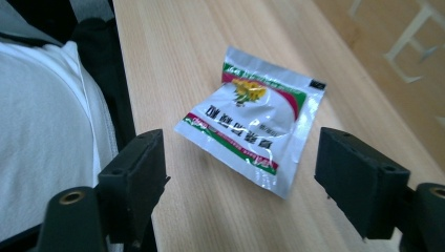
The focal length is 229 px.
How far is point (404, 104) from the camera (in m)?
0.136
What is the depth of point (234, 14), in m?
0.197
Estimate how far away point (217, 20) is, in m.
0.195
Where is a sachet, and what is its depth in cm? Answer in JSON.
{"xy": [252, 121], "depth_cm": 13.6}
